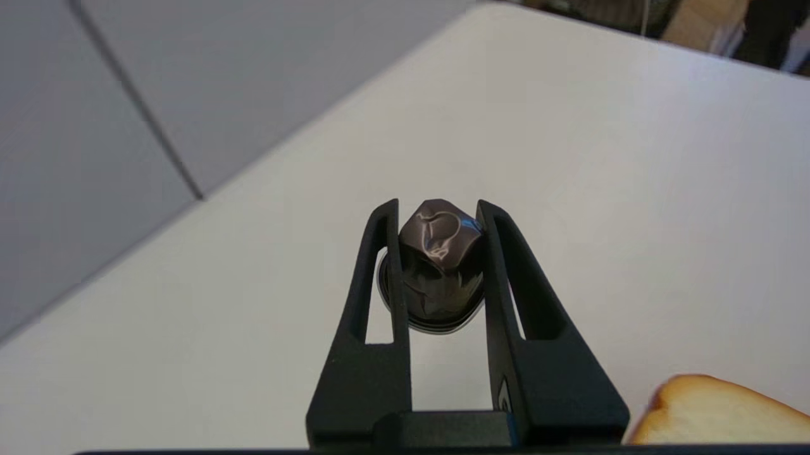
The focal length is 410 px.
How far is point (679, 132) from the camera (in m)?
0.325
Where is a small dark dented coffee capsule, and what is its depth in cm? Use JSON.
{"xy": [440, 234], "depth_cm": 10.7}
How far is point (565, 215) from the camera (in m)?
0.277
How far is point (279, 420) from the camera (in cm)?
20.4
